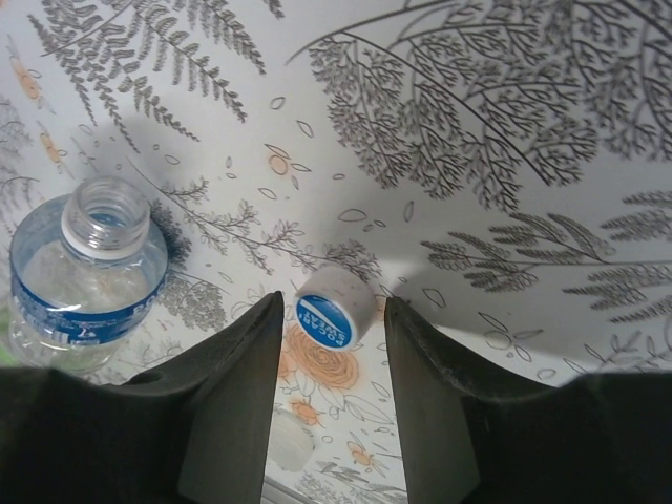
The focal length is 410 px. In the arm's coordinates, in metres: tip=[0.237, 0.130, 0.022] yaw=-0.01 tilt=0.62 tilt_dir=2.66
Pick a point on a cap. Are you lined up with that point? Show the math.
Cap: at (331, 310)
Going straight down, the gripper lands at: (333, 303)
Gap right in the image ≈ 0.002 m
Gap up in the image ≈ 0.000 m
Image right, in the arm's axes = (cos(yaw), sin(yaw)) = (cos(-0.01), sin(-0.01)) = (1.000, -0.010)
Image up, in the arm's axes = (-sin(yaw), cos(yaw)) = (0.010, 1.000)
Move = gap right · image right + gap up · image up = 0.002 · (1.000, -0.010) + 0.000 · (0.010, 1.000) = (0.002, 0.000) m
New position = tip + move = (0.237, 0.130) + (0.002, 0.000) = (0.239, 0.130) m
Length of the move = √(0.002² + 0.000²) = 0.002 m
Lined up (within 0.02 m)? 0.002 < 0.02, so yes
